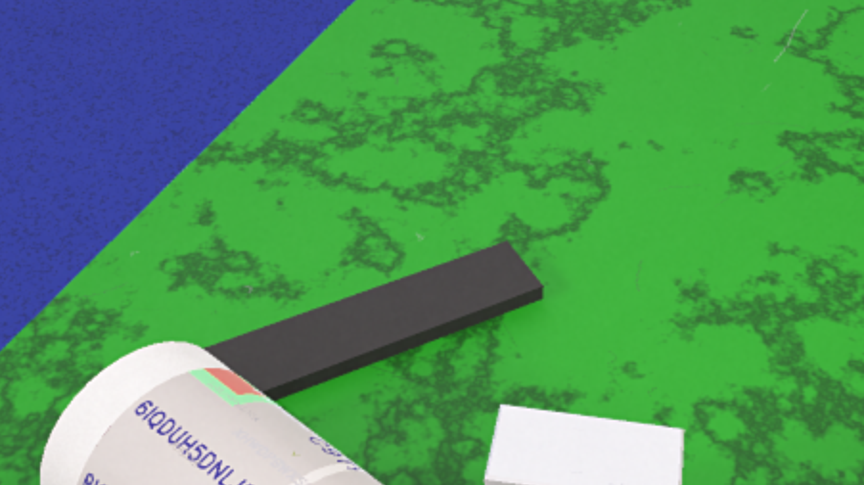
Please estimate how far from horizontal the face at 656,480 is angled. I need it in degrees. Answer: Roughly 0°.
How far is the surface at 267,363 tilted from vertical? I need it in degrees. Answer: Roughly 90°.
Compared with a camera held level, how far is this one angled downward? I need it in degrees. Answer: Roughly 42°.
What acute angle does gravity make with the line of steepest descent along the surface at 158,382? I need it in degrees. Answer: Roughly 82°.
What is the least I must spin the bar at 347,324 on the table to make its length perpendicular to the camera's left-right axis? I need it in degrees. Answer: Roughly 66°.
